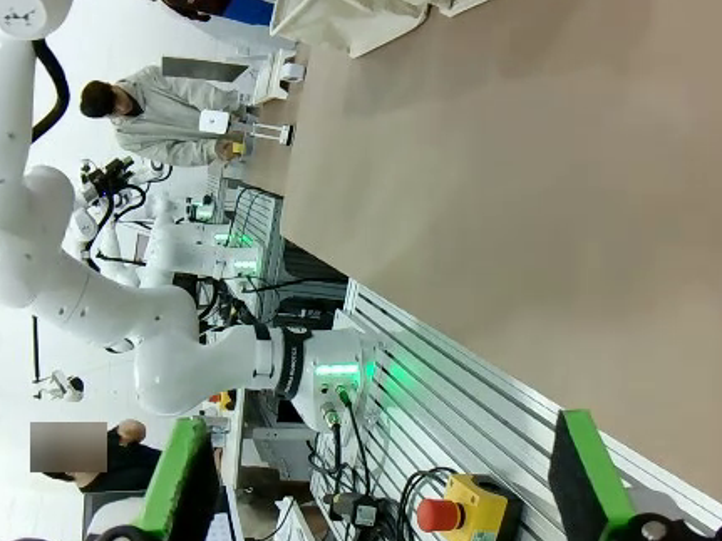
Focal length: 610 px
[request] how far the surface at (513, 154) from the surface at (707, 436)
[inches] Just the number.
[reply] 10.8
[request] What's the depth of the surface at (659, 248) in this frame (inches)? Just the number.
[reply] 12.6
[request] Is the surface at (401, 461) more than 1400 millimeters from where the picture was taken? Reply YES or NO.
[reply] NO
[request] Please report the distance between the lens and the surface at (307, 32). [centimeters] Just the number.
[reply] 81.6
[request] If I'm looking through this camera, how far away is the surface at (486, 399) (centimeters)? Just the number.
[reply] 71.2
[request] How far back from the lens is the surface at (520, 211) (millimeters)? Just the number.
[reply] 454
